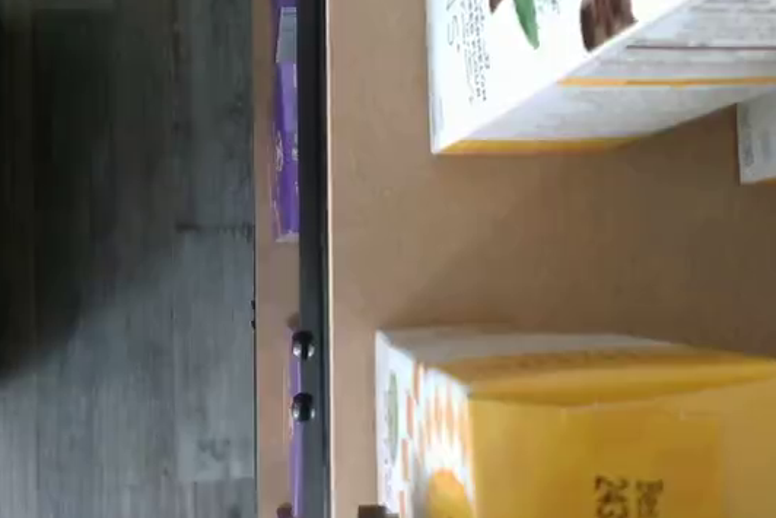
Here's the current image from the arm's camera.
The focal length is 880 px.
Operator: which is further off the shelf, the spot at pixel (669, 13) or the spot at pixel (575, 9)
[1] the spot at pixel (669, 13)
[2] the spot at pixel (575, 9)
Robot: 1
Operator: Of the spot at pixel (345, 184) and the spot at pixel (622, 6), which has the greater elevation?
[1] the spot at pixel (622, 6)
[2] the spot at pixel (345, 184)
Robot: 1
